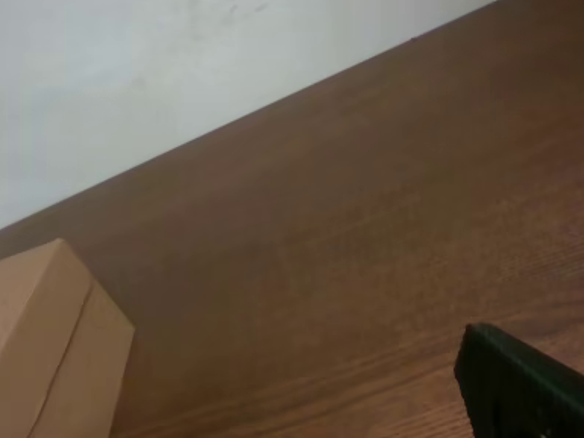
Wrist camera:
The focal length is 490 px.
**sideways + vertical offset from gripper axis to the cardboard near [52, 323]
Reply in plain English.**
The alignment correction needed for the cardboard near [52, 323] in the gripper's own frame is 10.4 cm left and 13.9 cm down.

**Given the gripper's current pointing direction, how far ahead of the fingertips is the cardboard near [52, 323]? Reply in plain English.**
The gripper's remaining advance to be level with the cardboard near [52, 323] is 15.5 cm.

